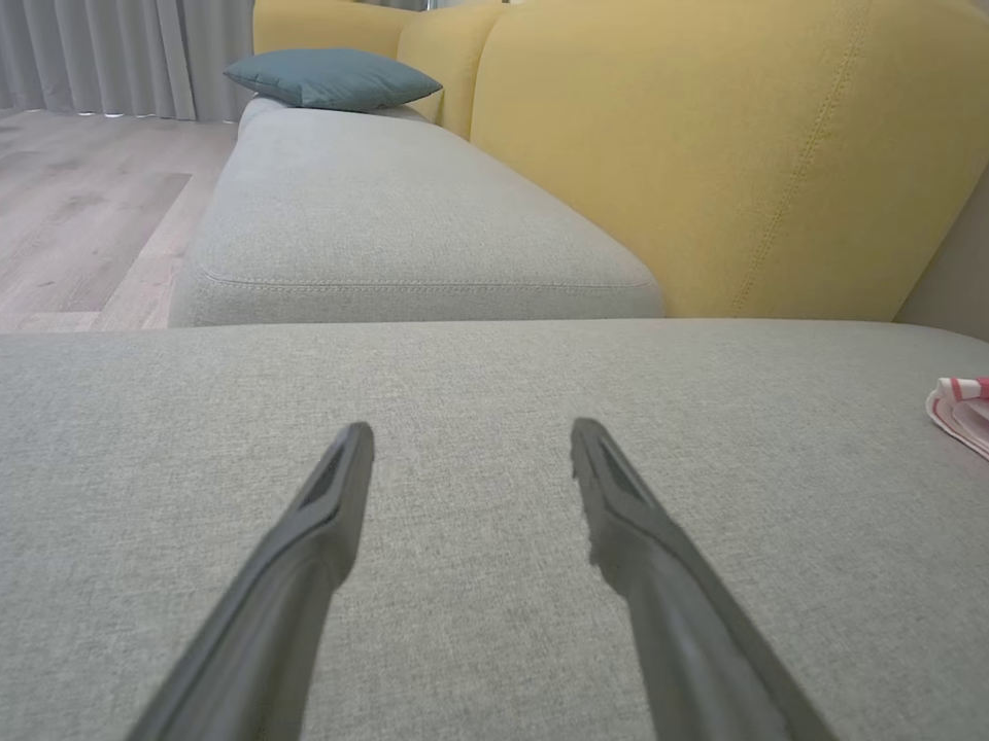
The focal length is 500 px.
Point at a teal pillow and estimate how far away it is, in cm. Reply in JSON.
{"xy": [315, 78], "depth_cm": 134.5}
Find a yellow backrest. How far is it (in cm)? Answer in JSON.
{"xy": [763, 132], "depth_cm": 52.4}
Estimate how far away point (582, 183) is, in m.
0.851
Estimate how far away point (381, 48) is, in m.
2.302
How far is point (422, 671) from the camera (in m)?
0.146
